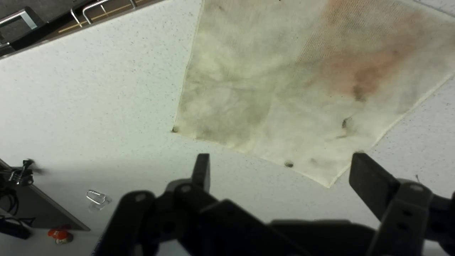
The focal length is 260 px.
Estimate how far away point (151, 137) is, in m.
0.477
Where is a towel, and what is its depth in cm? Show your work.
Pixel: (284, 78)
Endpoints: (181, 93), (432, 93)
Apparent size = 432 − 181 = 251 px
Physical size ≈ 32.3 cm
Depth = focal length × physical size / apparent size = 260 × 32.3 / 251 = 33.5 cm
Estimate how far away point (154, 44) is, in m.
0.346
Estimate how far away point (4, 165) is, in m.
0.681
